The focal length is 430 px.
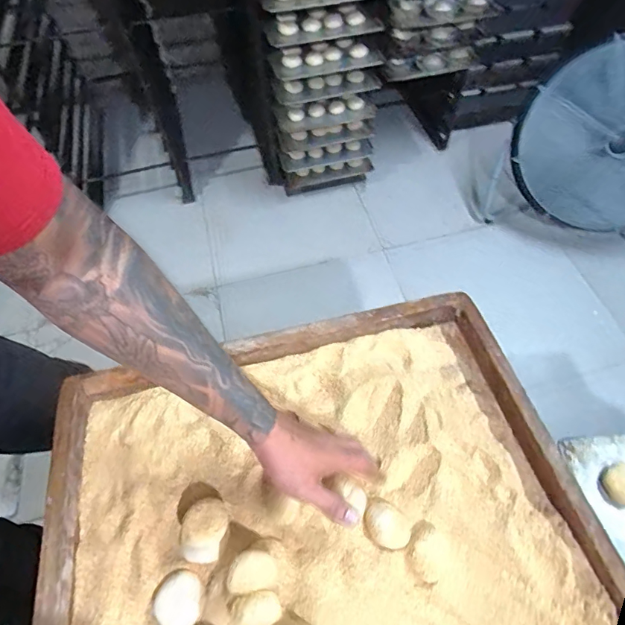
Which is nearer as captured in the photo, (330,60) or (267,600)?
(267,600)

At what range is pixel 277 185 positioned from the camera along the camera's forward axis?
1.71 meters

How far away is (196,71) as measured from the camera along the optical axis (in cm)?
198.1

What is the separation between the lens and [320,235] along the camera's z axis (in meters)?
1.58

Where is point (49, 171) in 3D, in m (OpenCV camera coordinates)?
(-0.175, -0.094, 0.282)

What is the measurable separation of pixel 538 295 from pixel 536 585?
1.04 metres

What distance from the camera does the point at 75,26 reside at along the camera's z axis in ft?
5.25

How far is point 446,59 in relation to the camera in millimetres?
1288

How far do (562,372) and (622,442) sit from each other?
0.64 metres

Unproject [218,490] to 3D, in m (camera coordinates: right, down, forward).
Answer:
(-0.114, 0.215, 0.526)

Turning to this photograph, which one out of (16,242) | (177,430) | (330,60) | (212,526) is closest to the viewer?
(16,242)

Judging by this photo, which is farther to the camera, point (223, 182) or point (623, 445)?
point (223, 182)

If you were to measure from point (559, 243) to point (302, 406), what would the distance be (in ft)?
3.87

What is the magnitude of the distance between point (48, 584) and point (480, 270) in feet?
4.41

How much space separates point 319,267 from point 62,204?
1.25 metres

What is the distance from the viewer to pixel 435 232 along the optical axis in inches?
58.85

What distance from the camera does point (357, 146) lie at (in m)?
1.45

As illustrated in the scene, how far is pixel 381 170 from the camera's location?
1711 millimetres

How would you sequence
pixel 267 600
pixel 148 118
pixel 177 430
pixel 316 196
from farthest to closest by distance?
pixel 148 118, pixel 316 196, pixel 177 430, pixel 267 600

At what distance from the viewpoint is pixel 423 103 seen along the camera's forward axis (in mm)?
1651

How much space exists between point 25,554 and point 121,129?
169.2 cm

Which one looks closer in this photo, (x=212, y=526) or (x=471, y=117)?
(x=212, y=526)

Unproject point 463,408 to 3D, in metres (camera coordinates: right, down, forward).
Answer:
(0.205, 0.130, 0.594)
